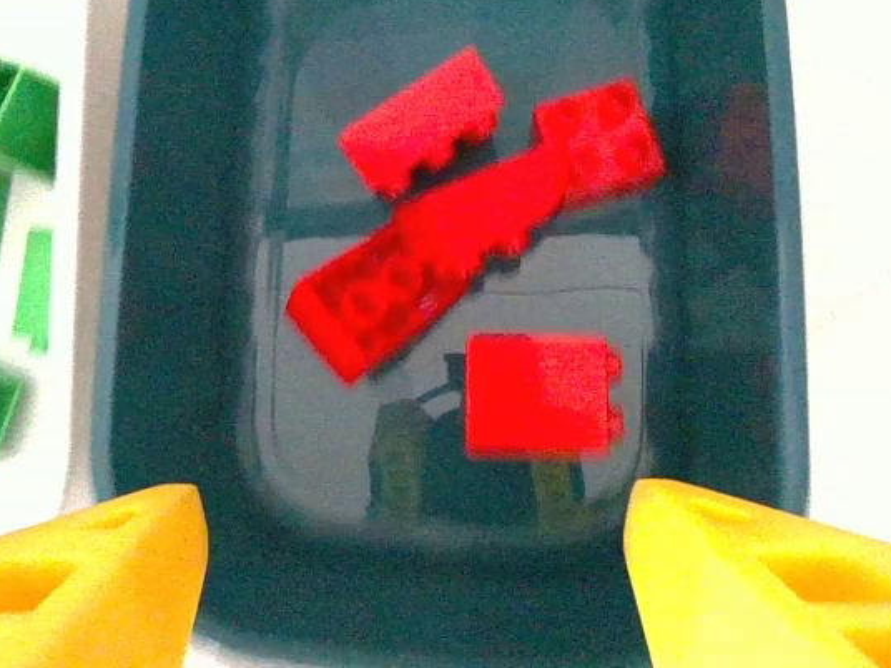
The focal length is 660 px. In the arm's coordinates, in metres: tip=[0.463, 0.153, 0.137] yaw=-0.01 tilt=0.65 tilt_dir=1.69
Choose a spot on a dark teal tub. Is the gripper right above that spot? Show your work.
Dark teal tub: pixel (127, 203)
Spot straight below the gripper: (449, 450)
Gap right in the image ≈ -0.077 m
Gap up in the image ≈ 0.065 m
Image right, in the arm's axes = (cos(yaw), sin(yaw)) = (cos(-0.01), sin(-0.01)) = (1.000, -0.010)
Image up, in the arm's axes = (-sin(yaw), cos(yaw)) = (0.010, 1.000)
Move = gap right × image right + gap up × image up = -0.077 × (1.000, -0.010) + 0.065 × (0.010, 1.000) = (-0.076, 0.066) m
Target = tip + move = (0.463, 0.153) + (-0.076, 0.066) = (0.387, 0.219) m
Length of the move = √((-0.076)² + 0.066²) = 0.101 m
Lined up (within 0.02 m)? 0.101 ≥ 0.02, so no
